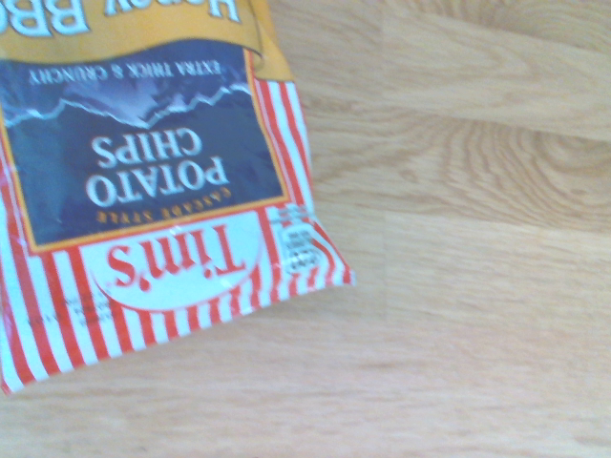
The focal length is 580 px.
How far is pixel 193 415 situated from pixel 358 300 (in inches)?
3.37

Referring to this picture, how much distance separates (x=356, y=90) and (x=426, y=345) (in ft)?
0.407

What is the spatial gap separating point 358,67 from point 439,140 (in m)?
0.053

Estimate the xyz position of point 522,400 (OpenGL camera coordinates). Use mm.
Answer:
(105, -82, -281)

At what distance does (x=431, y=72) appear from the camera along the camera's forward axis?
0.286 meters

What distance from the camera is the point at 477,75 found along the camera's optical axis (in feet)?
0.966

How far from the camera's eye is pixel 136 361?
0.744 feet

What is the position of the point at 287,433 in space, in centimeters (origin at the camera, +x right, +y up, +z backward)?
(-0.7, -8.4, -24.1)

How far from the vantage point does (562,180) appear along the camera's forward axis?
0.303m

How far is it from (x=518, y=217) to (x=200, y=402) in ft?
0.581

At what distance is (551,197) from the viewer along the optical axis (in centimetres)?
29.9

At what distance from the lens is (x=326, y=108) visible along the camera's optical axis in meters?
0.266

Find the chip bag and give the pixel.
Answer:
(144, 190)

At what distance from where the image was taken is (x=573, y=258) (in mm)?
299

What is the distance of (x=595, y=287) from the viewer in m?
0.303
